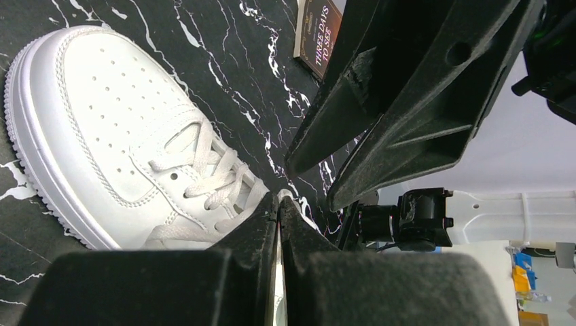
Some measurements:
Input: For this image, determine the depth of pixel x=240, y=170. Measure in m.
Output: 0.183 metres
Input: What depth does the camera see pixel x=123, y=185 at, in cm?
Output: 16.2 centimetres
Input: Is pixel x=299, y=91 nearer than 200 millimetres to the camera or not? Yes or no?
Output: no
